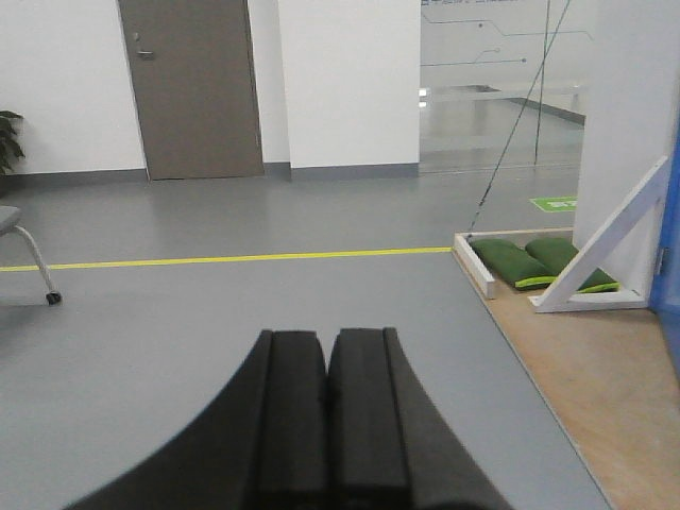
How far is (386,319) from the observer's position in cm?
196.9

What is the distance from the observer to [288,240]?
110.37 inches

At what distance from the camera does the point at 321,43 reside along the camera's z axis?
142.83 inches

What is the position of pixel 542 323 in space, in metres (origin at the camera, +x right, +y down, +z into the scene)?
(0.766, 0.327, 1.868)

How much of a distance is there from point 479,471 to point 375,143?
3.852 meters

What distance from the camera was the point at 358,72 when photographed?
3694mm

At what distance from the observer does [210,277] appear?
2404mm

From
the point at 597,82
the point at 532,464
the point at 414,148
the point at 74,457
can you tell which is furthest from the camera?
the point at 414,148

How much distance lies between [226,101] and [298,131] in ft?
2.038

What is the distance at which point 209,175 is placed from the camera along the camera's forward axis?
4.183 meters

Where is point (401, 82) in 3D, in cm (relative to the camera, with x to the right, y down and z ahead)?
(53.2, -105.0, 371.3)

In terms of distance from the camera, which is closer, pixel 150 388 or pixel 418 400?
pixel 418 400

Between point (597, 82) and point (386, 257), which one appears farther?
point (386, 257)

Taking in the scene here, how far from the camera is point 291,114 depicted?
12.437ft

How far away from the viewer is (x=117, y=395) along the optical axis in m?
1.629

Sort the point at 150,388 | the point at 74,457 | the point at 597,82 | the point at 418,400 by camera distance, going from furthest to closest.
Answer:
the point at 597,82, the point at 150,388, the point at 74,457, the point at 418,400

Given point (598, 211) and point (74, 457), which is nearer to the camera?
point (74, 457)

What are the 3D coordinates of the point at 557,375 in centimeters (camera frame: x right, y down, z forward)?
(69.6, 43.4, 159.0)

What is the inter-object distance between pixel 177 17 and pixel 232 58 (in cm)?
46.0

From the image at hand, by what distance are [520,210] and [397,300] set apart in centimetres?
136.4

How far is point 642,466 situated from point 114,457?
1.305 metres

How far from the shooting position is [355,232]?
287.8cm

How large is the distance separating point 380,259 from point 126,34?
2.647 metres
